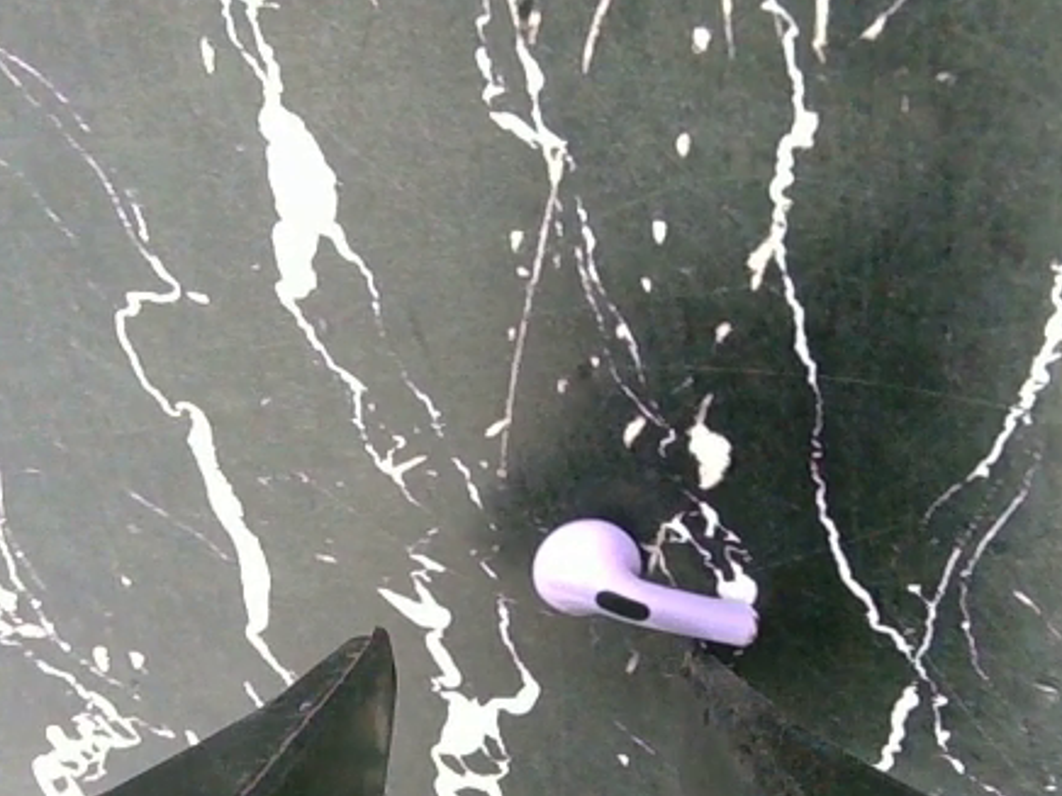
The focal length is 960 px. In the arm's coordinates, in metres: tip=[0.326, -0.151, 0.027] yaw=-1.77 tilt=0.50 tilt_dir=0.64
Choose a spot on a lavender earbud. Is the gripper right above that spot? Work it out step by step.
Lavender earbud: pixel (619, 585)
Spot straight below the gripper: (553, 622)
Offset right in the image: about 0.013 m
Offset up in the image: about 0.016 m
Image right, in the arm's axes = (cos(yaw), sin(yaw)) = (cos(-1.77), sin(-1.77)) = (-0.198, -0.980)
Image up, in the arm's axes = (-sin(yaw), cos(yaw)) = (0.980, -0.198)
Move = offset right * image right + offset up * image up = 0.013 * (-0.198, -0.980) + 0.016 * (0.980, -0.198) = (0.013, -0.016) m
Goal = tip + move = (0.326, -0.151) + (0.013, -0.016) = (0.339, -0.167) m
Distance to move = sqrt(0.013^2 + (-0.016)^2) = 0.021 m
Lined up (within 0.02 m)? 0.021 >= 0.02, so no
